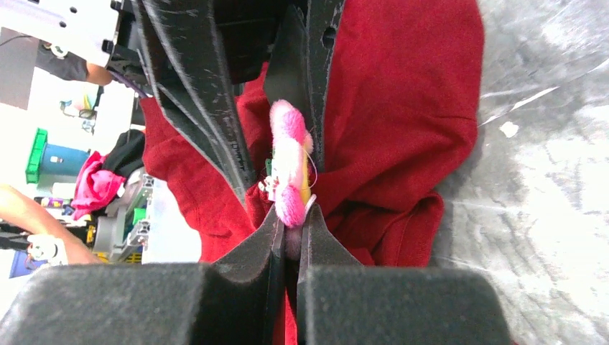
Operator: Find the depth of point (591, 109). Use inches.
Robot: approximately 5 in
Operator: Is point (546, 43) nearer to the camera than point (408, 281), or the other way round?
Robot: point (408, 281)
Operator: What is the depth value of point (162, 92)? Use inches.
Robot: approximately 6 in
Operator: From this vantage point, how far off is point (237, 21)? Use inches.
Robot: approximately 5 in
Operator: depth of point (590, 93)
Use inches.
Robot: approximately 5 in
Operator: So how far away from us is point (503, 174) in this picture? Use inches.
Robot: approximately 5 in
